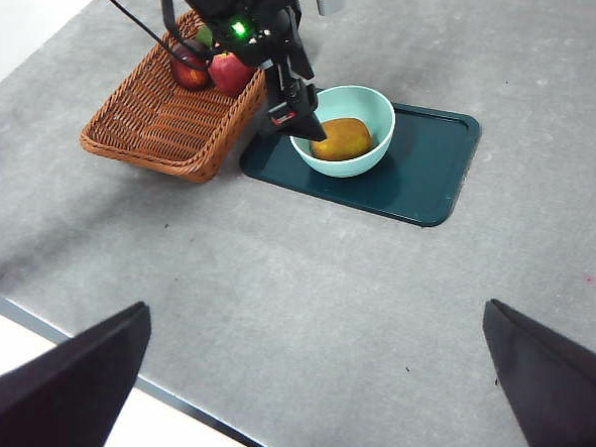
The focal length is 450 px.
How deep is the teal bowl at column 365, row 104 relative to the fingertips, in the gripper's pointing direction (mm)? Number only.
445
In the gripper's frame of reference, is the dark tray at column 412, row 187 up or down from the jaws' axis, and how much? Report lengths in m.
down: 0.093
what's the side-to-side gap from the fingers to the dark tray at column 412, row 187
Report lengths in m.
right: 0.108
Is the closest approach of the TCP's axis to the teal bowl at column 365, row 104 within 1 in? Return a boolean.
false
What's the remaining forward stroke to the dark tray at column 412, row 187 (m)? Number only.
0.380
